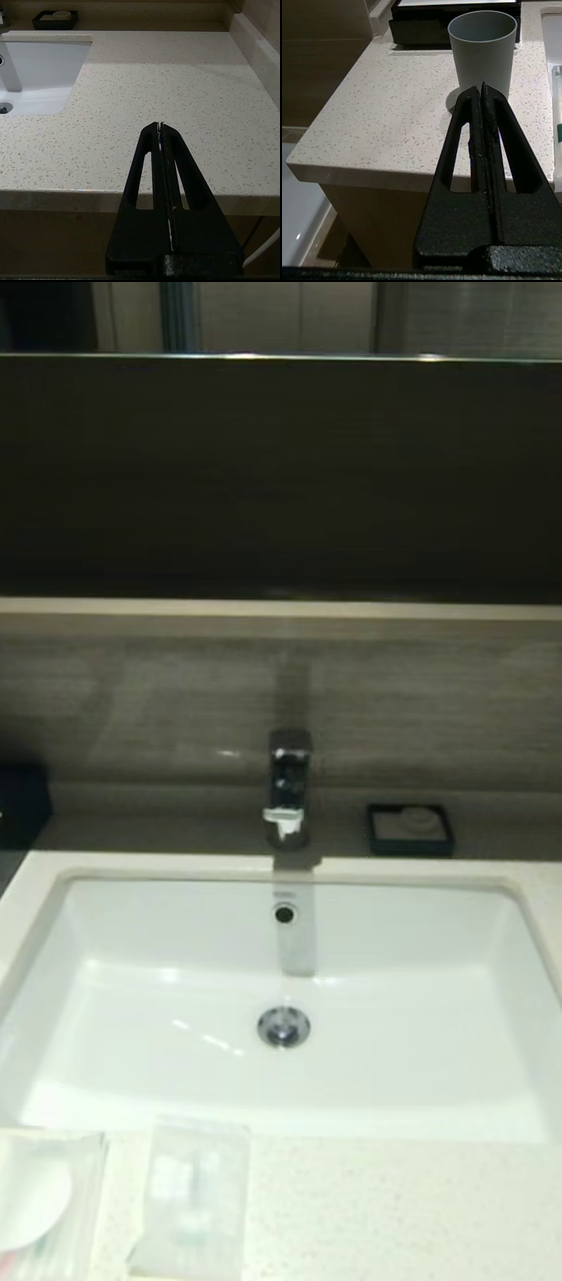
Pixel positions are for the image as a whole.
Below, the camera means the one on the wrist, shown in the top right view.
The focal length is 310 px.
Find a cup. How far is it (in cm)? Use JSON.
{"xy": [483, 49], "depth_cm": 32.7}
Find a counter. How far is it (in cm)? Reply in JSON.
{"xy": [397, 94], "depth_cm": 44.6}
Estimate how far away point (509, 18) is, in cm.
35.5
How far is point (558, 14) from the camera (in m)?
0.618
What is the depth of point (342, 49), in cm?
62.2
